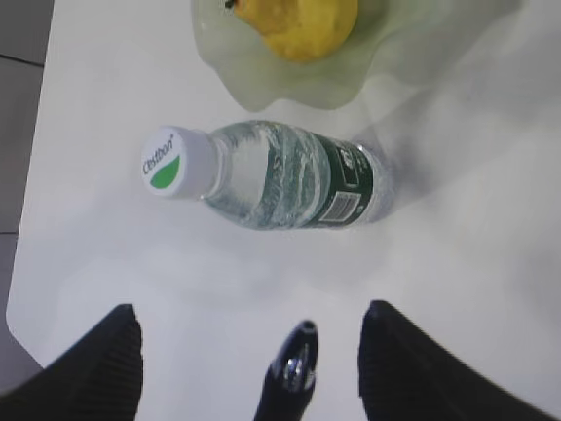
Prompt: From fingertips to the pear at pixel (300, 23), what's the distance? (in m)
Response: 0.241 m

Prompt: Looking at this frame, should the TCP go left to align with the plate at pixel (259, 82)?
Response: No

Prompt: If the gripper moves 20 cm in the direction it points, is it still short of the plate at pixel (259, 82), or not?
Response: Yes

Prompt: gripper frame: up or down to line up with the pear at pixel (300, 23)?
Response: Up

